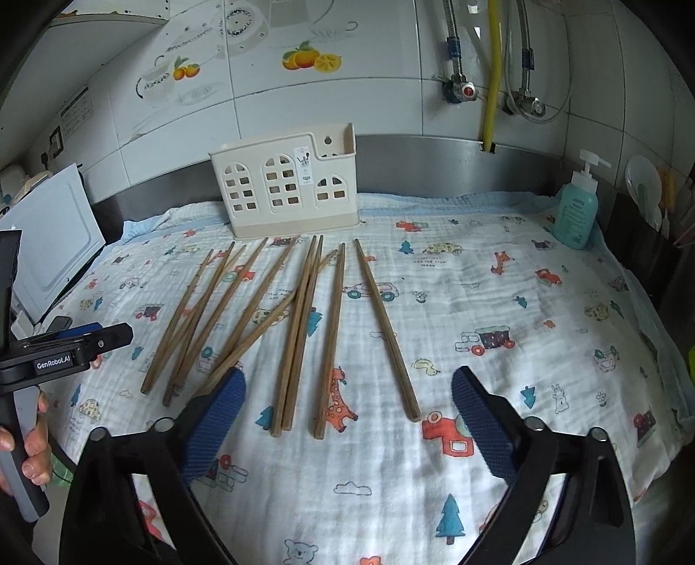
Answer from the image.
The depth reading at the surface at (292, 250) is 33.0 cm.
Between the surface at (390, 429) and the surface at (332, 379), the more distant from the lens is the surface at (332, 379).
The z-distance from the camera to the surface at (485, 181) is 41.6 cm.
